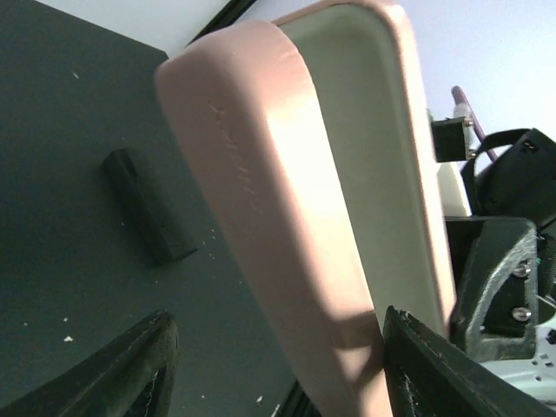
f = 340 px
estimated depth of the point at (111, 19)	629 mm
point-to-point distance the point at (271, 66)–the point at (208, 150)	23 mm
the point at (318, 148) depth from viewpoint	77 mm
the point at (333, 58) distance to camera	89 mm
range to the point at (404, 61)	85 mm
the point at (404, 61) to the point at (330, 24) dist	21 mm
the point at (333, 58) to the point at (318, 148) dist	29 mm
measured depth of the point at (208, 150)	78 mm
